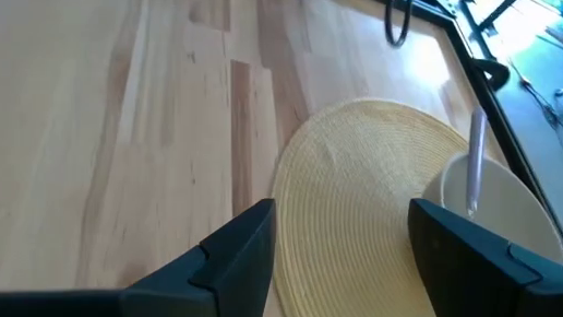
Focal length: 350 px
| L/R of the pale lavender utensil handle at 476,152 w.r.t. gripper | right |
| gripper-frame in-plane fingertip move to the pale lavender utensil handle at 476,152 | 13 centimeters to the right, then 5 centimeters down |
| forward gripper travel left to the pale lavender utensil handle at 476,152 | 20 centimeters |
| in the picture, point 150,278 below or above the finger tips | below |
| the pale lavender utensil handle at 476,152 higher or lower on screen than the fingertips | higher |
